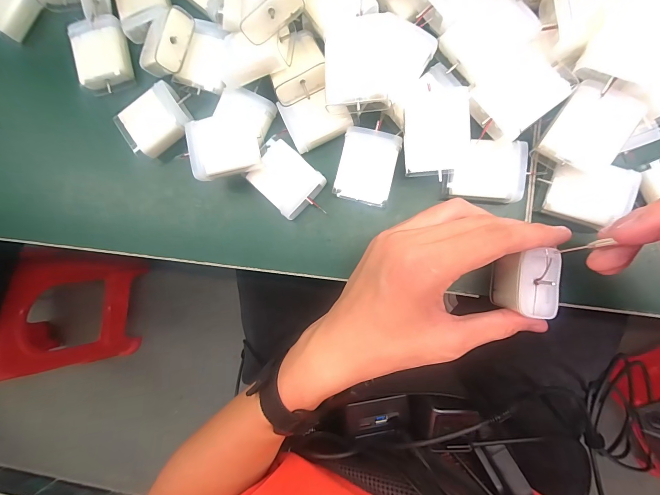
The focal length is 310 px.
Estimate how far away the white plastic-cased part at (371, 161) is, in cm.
23.4
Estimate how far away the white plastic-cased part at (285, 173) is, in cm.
24.0
